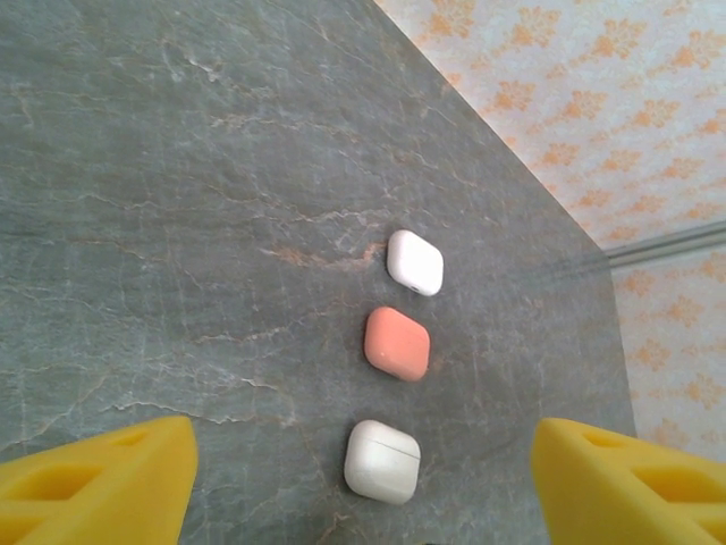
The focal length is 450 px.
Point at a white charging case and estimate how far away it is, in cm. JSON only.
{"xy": [383, 457], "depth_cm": 27.9}
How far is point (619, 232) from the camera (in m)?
0.832
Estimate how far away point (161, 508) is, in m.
0.080
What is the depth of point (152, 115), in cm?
24.3
